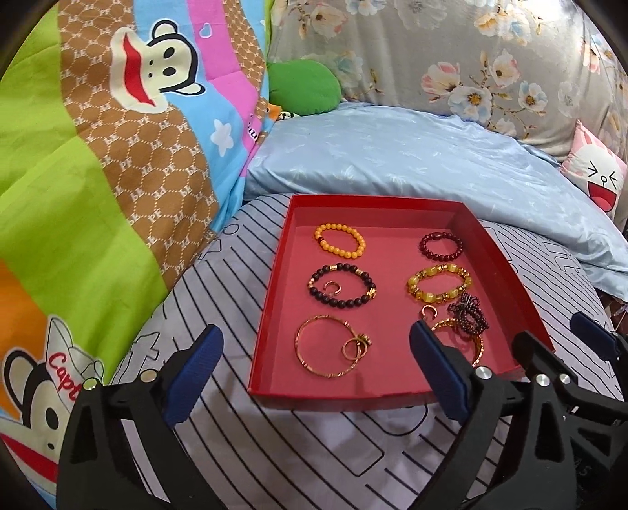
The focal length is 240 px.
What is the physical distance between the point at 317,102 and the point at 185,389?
978mm

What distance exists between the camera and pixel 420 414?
143mm

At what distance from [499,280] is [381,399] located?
192 millimetres

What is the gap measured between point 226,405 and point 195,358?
0.11m

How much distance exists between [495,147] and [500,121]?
330 mm

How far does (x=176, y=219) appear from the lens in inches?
9.84

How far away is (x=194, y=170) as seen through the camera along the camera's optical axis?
274 mm

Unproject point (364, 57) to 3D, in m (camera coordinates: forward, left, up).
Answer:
(0.757, -0.216, 0.844)

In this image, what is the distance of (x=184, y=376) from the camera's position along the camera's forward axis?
74mm

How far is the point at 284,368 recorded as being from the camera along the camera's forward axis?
18.1 centimetres

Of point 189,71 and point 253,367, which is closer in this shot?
point 253,367

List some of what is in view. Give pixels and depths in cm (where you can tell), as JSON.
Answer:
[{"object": "pink cartoon cushion", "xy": [601, 176]}, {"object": "small ring", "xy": [332, 288]}, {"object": "red tray", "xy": [270, 302], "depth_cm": 18.7}, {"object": "green cushion", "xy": [305, 86], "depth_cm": 76.4}, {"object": "thin gold bangle", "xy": [298, 346]}, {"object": "orange bead bracelet", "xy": [360, 244]}]

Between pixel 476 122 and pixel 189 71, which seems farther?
pixel 476 122

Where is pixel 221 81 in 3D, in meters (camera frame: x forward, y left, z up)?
(0.359, 0.180, 0.340)

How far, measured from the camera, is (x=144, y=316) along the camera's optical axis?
0.692 feet

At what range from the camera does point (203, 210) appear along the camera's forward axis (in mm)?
306

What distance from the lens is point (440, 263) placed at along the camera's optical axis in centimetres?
26.9

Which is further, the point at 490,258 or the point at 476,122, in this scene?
the point at 476,122
